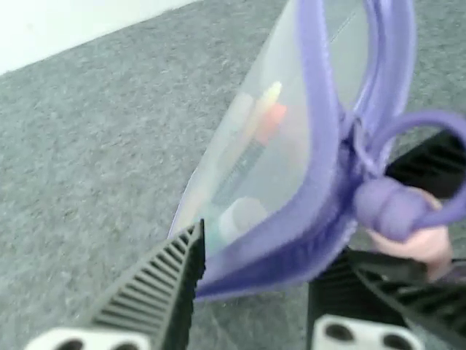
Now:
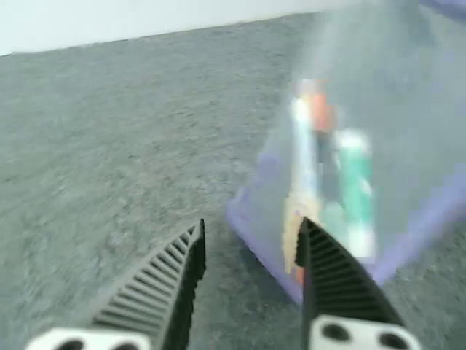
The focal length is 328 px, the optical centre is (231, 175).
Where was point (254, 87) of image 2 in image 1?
[196, 92]
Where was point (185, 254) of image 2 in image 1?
on the gripper
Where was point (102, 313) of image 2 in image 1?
on the gripper
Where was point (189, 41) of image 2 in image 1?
[109, 48]
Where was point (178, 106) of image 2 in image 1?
[110, 137]
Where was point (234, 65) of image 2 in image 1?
[167, 68]
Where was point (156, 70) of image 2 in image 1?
[75, 95]
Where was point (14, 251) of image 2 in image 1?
out of view
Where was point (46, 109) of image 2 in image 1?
out of view
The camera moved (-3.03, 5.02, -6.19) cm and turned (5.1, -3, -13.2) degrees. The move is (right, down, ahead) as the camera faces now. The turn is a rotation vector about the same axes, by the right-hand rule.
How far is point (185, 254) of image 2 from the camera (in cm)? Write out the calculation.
Same point in image 1: it moves with the camera, so can't triangulate
Estimated depth ≈ 11.1 cm
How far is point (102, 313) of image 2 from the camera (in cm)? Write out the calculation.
Same point in image 1: it moves with the camera, so can't triangulate
Estimated depth ≈ 8.5 cm
